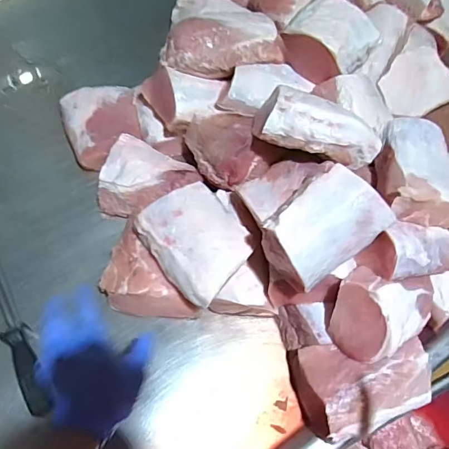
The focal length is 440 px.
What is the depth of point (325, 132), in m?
0.566
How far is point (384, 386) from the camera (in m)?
0.511
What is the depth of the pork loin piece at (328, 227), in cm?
55.6
